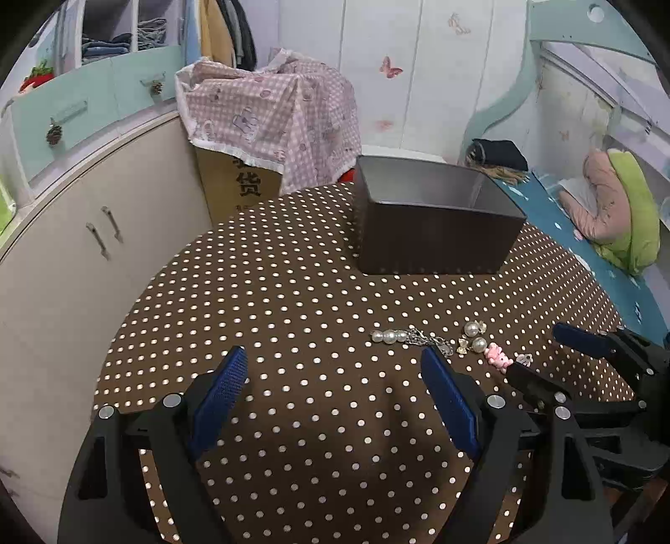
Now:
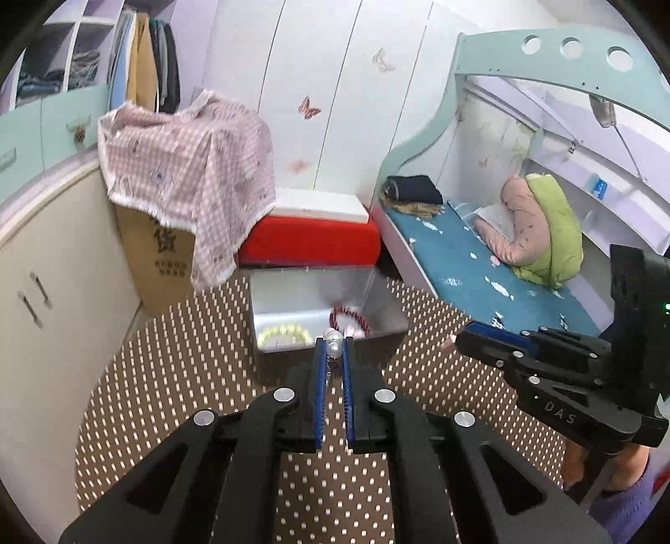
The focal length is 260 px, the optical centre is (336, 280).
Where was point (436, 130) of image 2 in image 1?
[518, 96]
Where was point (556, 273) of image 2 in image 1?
[635, 258]
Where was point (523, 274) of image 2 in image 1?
[604, 253]
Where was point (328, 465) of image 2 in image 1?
hidden
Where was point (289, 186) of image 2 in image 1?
[374, 143]
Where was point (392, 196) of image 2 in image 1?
[478, 158]
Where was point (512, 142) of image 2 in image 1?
[591, 116]
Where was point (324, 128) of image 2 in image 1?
[407, 88]
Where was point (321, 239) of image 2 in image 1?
hidden
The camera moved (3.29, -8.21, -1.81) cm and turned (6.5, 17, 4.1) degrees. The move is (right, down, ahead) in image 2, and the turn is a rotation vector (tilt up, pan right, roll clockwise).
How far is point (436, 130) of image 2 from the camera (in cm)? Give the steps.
Same point in image 1: (518, 96)
Lens distortion: too large to triangulate
Depth ~ 133.6 cm
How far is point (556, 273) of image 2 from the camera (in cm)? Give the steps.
Same point in image 1: (635, 258)
Lens distortion: too large to triangulate
Depth ~ 104.2 cm
